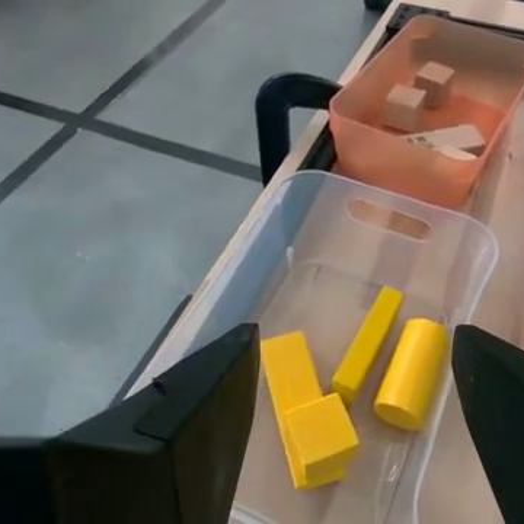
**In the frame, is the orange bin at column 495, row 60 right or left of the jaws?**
Right.

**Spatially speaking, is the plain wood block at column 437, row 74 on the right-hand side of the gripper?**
Yep.

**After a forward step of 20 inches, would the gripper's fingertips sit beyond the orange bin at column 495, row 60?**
Yep.

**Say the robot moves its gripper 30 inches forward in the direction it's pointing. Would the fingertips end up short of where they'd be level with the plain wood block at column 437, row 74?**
Nope.

